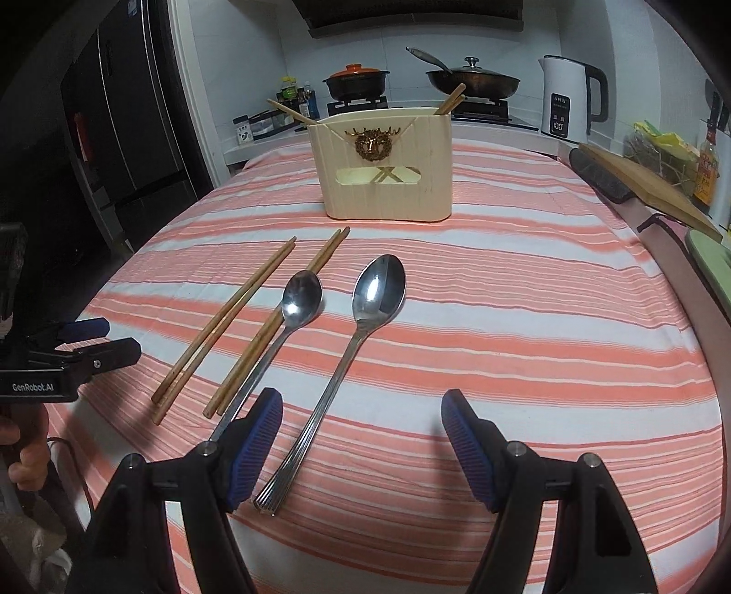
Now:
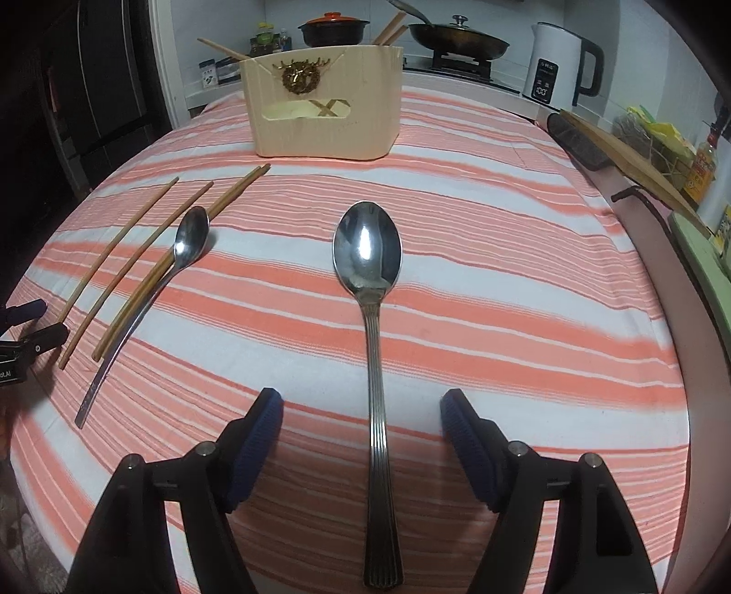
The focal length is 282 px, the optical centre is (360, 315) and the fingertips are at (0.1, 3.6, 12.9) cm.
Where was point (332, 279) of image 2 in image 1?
[443, 334]
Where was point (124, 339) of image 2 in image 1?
[245, 396]
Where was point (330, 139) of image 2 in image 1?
[402, 203]
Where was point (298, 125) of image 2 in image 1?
[371, 190]
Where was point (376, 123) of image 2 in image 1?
[442, 188]
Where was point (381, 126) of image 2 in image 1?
[446, 190]
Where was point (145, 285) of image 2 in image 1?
[258, 345]
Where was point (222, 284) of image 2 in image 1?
[345, 343]
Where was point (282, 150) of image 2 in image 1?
[355, 213]
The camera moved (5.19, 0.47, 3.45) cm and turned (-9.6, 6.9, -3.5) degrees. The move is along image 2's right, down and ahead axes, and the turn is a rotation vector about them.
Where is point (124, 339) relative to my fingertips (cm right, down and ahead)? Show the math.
Same point in image 1: (245, 396)
Lens distortion: too large to triangulate
Depth by eye ≈ 13.5 cm
Right of the camera ≈ -15.4 cm
Down from the camera ≈ 1.5 cm
Offset = (right, down, depth) - fingertips = (-15.4, 1.5, 13.5) - (0.1, 3.6, 12.9) = (-15.5, -2.1, 0.6) cm
Is that point where the fingertips would close? no
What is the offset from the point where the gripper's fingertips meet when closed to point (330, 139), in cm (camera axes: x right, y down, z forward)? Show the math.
Same point in image 1: (402, 203)
Lens distortion: too large to triangulate
Depth by eye ≈ 24.0 cm
Right of the camera ≈ -3.0 cm
Down from the camera ≈ -17.6 cm
Offset = (right, down, depth) - fingertips = (-3.0, -17.6, 24.0) - (0.1, 3.6, 12.9) = (-3.1, -21.2, 11.1) cm
Is that point where the fingertips would close? no
